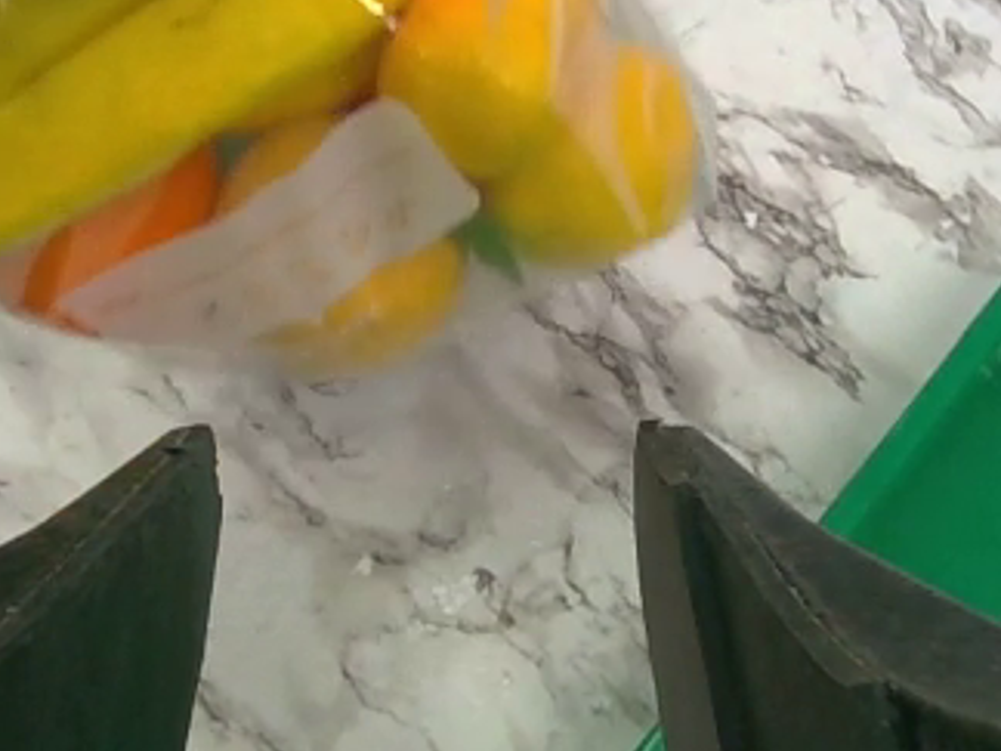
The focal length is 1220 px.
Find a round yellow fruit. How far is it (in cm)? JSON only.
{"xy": [603, 193], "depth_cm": 33.5}
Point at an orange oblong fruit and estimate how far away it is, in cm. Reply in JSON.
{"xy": [502, 16], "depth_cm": 28.6}
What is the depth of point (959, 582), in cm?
46.2
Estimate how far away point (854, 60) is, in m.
0.572
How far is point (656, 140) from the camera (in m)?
0.351
